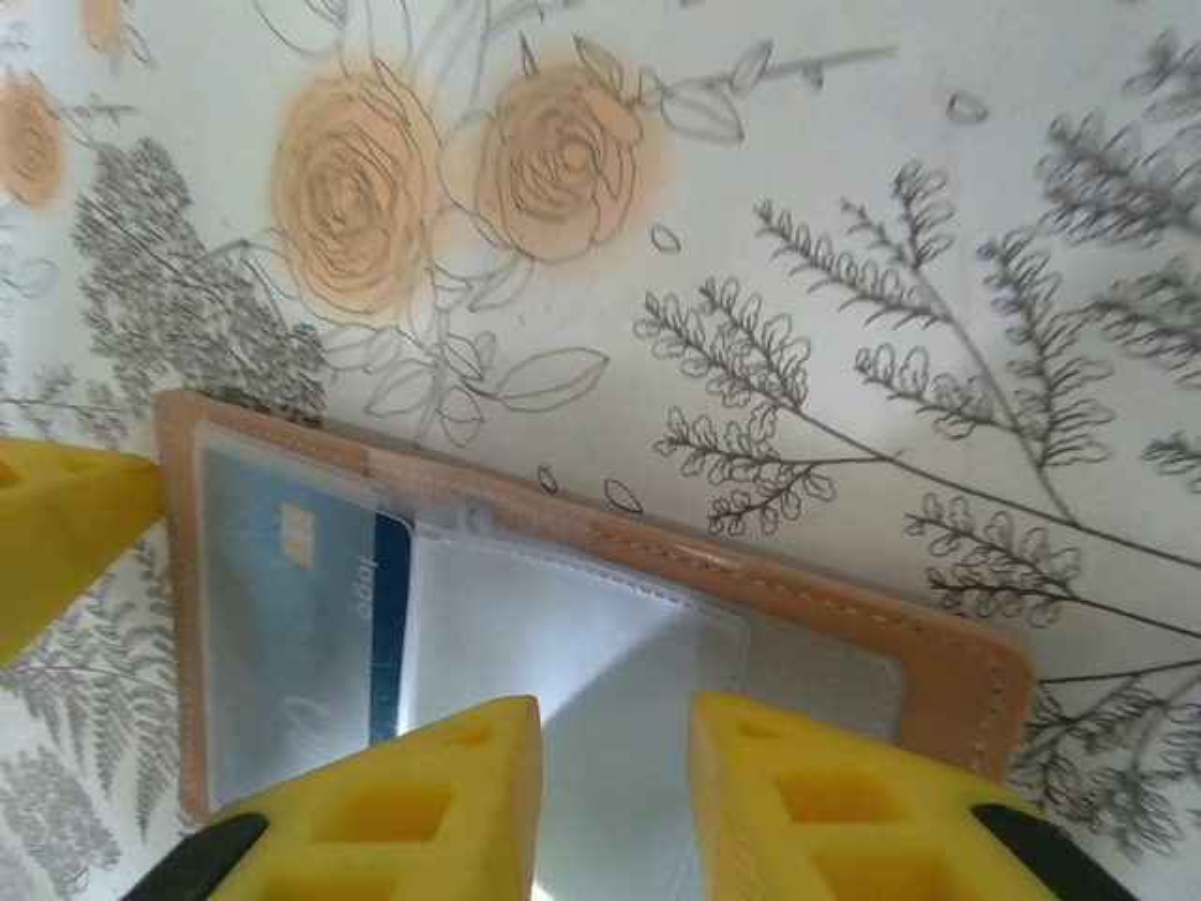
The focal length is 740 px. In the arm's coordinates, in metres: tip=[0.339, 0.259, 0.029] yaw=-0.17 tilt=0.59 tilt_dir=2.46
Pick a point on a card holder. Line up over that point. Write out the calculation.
Card holder: pixel (939, 656)
Going straight down, the gripper lands at: (663, 682)
Offset right in the picture ~ 0.036 m
Offset up in the picture ~ 0.010 m
Picture right, in the arm's axes = (cos(yaw), sin(yaw)) = (cos(-0.17), sin(-0.17)) = (0.986, -0.169)
Picture up, in the arm's axes = (-sin(yaw), cos(yaw)) = (0.169, 0.986)
Move = offset right * picture right + offset up * picture up = 0.036 * (0.986, -0.169) + 0.010 * (0.169, 0.986) = (0.037, 0.004) m
New position = tip + move = (0.339, 0.259) + (0.037, 0.004) = (0.376, 0.263) m
Length of the move = sqrt(0.037**2 + 0.004**2) = 0.037 m
Lined up to begin with (within 0.02 m)? 0.037 >= 0.02, so no
